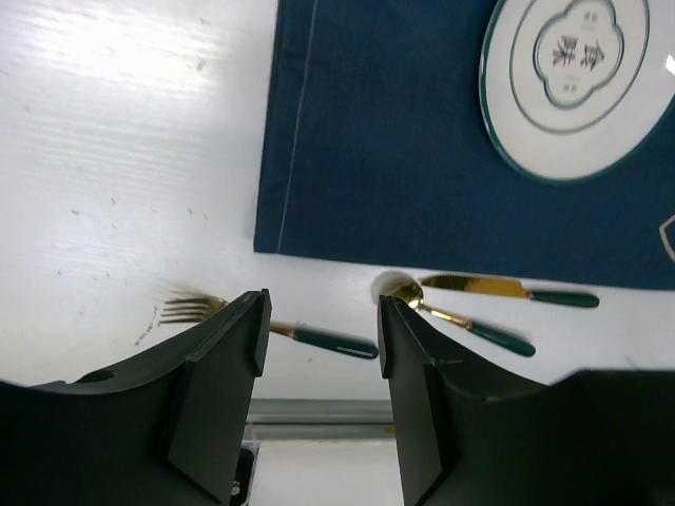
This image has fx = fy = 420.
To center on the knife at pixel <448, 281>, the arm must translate right.
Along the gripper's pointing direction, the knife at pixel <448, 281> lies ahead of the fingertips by 5 inches.
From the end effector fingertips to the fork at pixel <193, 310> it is 8 inches.
